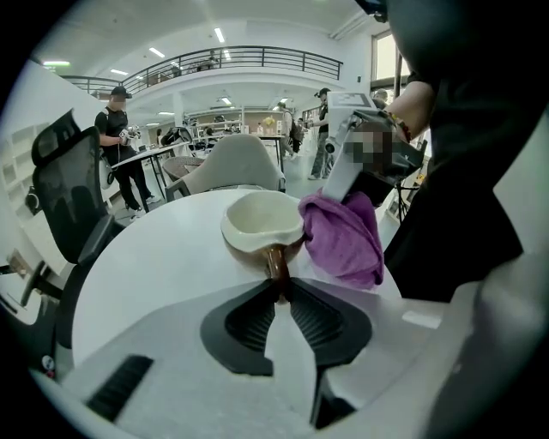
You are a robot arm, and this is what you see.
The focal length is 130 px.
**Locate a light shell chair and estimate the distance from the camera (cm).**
(237, 163), 69.6 cm

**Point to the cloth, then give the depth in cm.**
(343, 236), 11.4 cm

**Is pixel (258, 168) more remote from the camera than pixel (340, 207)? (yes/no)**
yes

